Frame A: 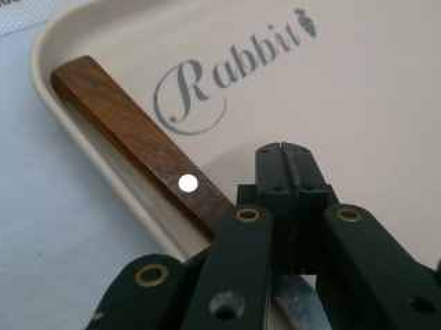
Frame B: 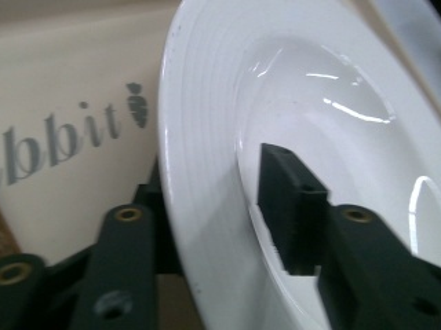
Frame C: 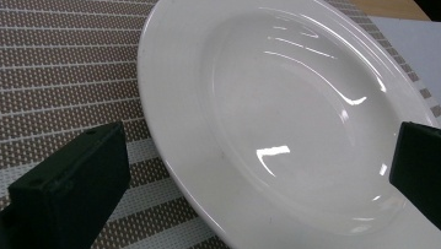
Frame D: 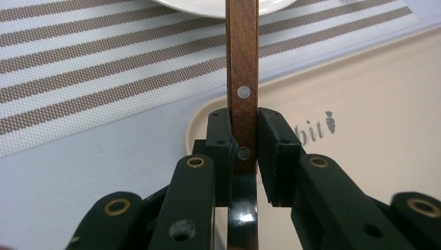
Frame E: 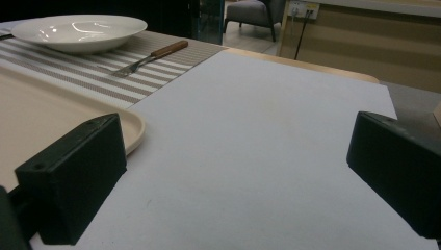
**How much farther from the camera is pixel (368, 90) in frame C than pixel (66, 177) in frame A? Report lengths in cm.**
9.8 cm.

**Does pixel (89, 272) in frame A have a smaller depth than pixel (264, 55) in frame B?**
Yes.

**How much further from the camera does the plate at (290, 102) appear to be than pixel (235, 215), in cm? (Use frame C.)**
8.7 cm.

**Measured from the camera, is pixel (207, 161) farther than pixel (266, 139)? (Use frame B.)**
No.

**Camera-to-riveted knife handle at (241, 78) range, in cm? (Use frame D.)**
9.5 cm.

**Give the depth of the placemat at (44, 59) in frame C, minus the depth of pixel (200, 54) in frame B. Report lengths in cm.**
4.8 cm.

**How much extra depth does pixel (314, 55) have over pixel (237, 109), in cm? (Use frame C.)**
4.9 cm.

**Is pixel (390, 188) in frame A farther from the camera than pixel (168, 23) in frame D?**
No.

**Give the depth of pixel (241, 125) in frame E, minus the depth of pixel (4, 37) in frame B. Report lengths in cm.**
14.4 cm.

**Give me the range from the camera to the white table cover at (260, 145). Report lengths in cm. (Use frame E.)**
21.5 cm.

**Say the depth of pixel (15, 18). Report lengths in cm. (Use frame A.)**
13.1 cm.

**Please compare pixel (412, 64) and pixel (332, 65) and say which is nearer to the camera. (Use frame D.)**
Pixel (332, 65).

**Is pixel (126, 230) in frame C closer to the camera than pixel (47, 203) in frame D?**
Yes.

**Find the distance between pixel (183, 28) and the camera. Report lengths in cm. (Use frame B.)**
8.8 cm.

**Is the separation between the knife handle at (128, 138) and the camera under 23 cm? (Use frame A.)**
Yes.

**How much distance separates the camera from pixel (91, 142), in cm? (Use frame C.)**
7.3 cm.

